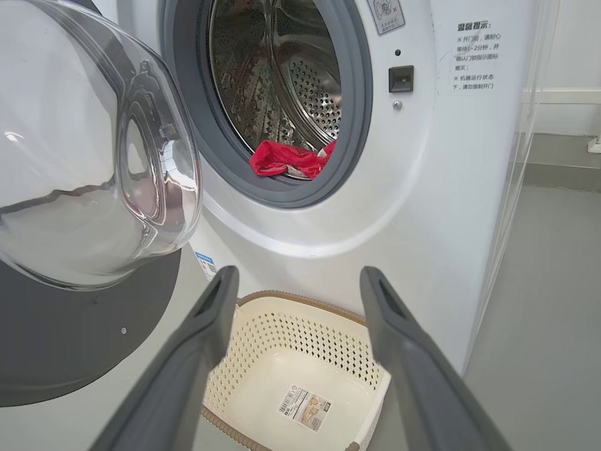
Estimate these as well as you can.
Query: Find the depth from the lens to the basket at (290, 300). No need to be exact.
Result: Estimated at 55 cm.
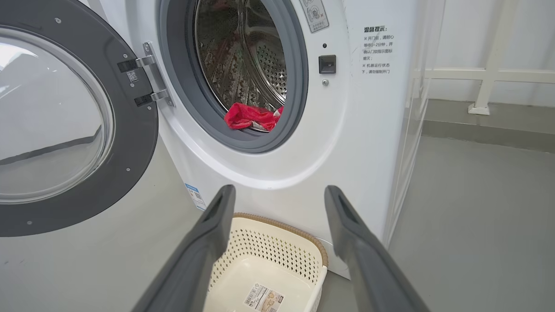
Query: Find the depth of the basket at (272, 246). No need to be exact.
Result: Estimated at 55 cm.
